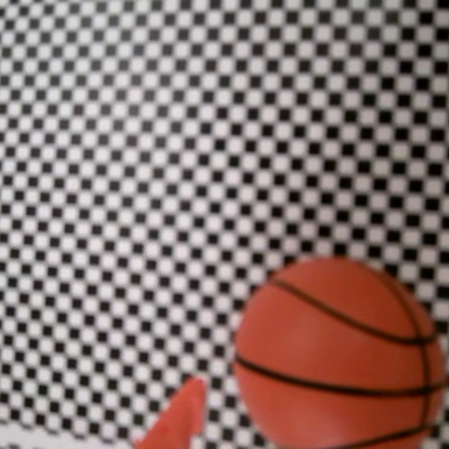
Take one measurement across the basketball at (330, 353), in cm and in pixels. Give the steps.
Actual size ≈ 5.1 cm
Endpoints: (236, 353), (441, 353)
Size in the image = 441 − 236 = 205 px
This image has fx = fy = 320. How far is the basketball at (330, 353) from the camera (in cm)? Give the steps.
Depth = focal length × actual size ÷ size in the image = 320 × 5.1 ÷ 205 = 8.0 cm
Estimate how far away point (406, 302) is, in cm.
8.2
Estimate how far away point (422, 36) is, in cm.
12.5
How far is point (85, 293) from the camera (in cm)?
14.3
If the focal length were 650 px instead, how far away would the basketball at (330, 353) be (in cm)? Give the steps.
Depth = focal length × actual size ÷ size in the image = 650 × 5.1 ÷ 205 = 16.2 cm
